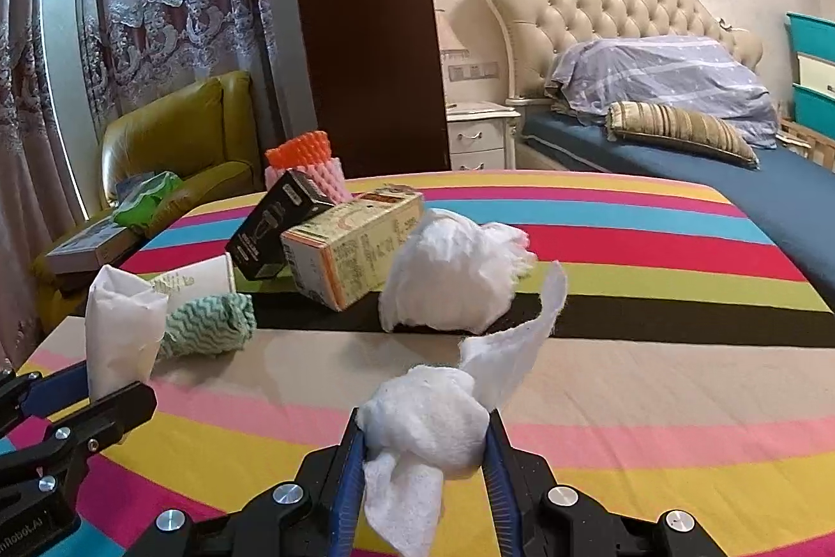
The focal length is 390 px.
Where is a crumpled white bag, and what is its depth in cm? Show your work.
Location: (453, 280)
Edges: (391, 264), (514, 295)
Size in pixels = sqrt((514 - 391)^2 + (295 - 264)^2) = 127 px
Actual size: about 6.9 cm
Depth = focal length * actual size / size in pixels = 390 * 6.9 / 127 = 21.2 cm
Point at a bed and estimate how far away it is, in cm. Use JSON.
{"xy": [705, 166], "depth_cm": 89.7}
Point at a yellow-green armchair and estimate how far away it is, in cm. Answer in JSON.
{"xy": [179, 133], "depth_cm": 128.2}
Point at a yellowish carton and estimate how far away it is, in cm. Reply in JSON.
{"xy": [351, 251], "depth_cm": 25.0}
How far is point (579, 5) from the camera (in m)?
1.40
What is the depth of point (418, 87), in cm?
70.8
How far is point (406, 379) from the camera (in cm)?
11.7
